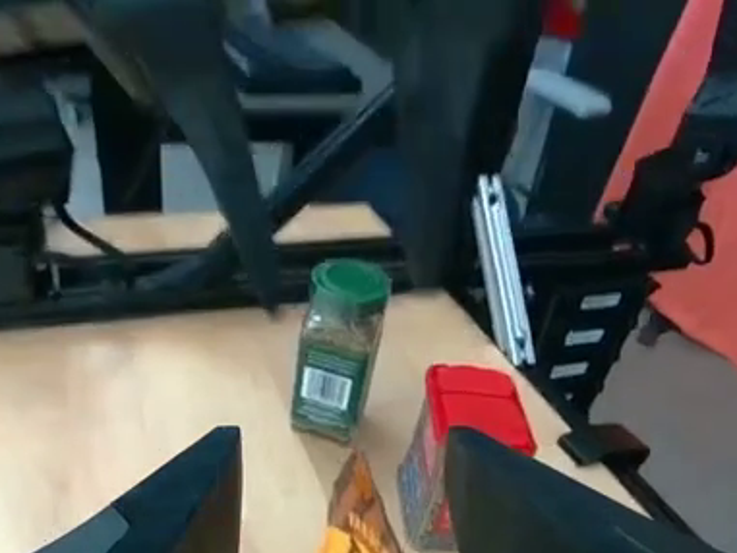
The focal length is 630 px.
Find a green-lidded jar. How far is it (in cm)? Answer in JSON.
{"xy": [349, 292], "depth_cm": 34.0}
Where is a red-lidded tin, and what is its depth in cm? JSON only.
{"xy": [469, 393], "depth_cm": 31.9}
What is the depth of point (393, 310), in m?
0.529
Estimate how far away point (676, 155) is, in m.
0.575
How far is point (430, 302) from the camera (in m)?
0.546
